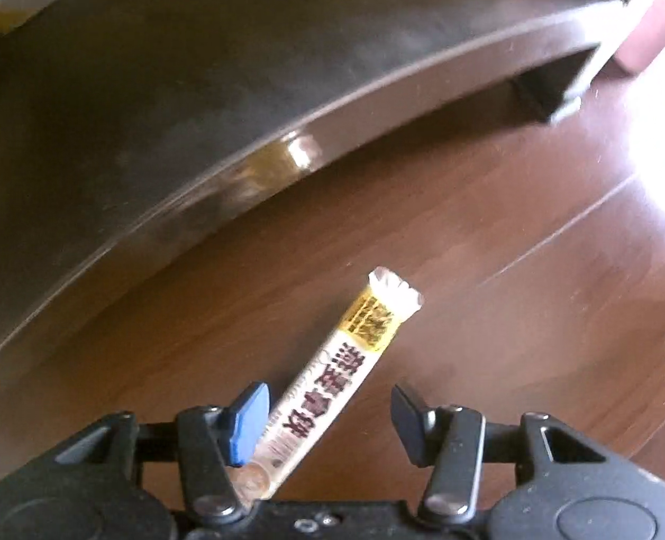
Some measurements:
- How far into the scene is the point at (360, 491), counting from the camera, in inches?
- Around 7.7 in.
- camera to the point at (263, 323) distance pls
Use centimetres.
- 21.6 cm.
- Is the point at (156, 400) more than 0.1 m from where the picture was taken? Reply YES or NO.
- YES.
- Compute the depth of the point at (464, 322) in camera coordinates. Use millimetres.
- Approximately 207 mm.
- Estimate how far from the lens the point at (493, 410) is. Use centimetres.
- I'd estimate 19.7 cm.
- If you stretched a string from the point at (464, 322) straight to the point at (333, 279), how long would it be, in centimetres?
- About 7.7 cm apart.
